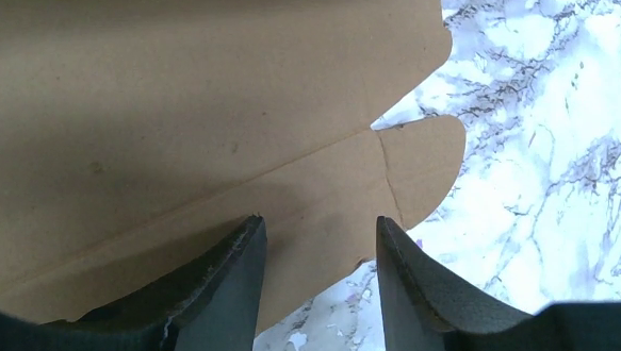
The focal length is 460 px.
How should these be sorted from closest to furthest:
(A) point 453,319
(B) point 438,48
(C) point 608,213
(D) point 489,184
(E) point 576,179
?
1. (A) point 453,319
2. (B) point 438,48
3. (D) point 489,184
4. (E) point 576,179
5. (C) point 608,213

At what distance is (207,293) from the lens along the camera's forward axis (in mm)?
87

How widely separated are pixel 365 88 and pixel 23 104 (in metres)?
0.115

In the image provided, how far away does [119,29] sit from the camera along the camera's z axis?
0.424 feet

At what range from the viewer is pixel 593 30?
0.309 m

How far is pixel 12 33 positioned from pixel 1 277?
0.194 feet

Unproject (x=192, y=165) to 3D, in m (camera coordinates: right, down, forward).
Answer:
(-0.036, -0.003, 0.143)

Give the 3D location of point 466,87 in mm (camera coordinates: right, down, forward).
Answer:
(77, -43, 222)

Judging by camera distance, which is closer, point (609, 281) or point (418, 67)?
point (418, 67)

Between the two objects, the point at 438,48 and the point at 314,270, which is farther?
the point at 438,48

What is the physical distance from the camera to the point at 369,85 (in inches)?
7.24

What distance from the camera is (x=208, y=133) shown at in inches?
5.73

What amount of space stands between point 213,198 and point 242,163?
0.049 ft

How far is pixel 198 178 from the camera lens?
0.144 m

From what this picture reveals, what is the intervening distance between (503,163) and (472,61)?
0.195 feet

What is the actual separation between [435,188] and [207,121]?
4.46 inches

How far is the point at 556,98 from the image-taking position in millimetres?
279

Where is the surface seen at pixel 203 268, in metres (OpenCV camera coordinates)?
(-0.023, 0.020, 0.100)

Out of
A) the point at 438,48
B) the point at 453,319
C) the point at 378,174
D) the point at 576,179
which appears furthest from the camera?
the point at 576,179

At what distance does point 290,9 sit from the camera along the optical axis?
0.161 metres

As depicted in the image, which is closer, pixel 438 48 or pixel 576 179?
pixel 438 48

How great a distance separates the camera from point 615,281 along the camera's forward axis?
0.346 meters

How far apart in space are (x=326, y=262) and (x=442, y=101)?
9.5 cm
